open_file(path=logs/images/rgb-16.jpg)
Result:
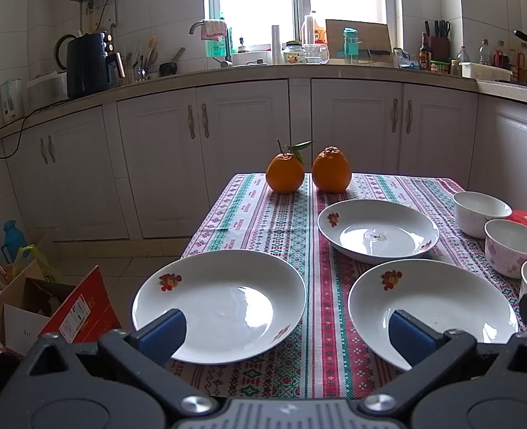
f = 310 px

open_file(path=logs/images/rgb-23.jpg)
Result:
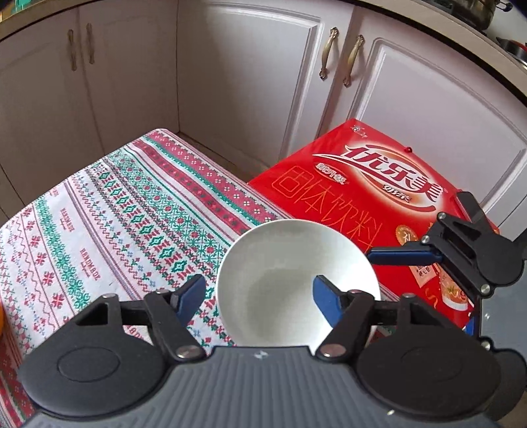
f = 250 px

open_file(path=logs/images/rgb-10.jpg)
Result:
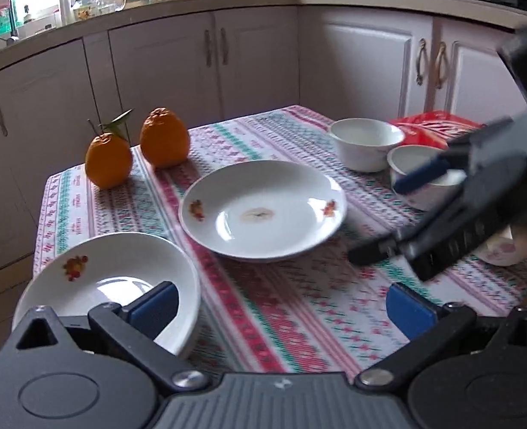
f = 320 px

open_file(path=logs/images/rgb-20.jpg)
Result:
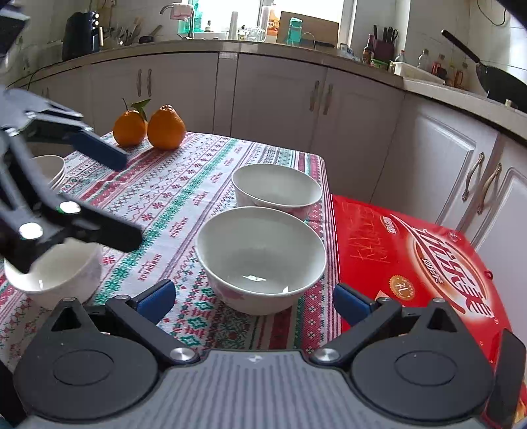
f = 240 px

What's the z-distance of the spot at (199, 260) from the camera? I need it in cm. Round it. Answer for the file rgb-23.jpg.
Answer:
21 centimetres from the camera.
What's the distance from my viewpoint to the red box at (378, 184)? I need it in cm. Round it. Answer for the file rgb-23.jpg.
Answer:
The red box at (378, 184) sits about 33 centimetres away.
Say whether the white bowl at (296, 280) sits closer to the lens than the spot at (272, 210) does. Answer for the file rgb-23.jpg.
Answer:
Yes.
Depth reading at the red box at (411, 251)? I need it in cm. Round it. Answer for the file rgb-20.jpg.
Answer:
32 centimetres from the camera.
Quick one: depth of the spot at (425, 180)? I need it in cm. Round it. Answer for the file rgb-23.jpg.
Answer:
About 37 centimetres from the camera.
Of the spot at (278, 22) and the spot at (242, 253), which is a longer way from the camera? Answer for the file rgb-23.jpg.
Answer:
The spot at (278, 22).
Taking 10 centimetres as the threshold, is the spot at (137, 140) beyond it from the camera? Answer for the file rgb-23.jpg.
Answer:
Yes.
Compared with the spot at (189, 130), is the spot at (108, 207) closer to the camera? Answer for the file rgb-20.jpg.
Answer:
Yes.
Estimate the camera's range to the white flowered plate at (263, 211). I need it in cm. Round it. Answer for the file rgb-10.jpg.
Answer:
About 39 centimetres.
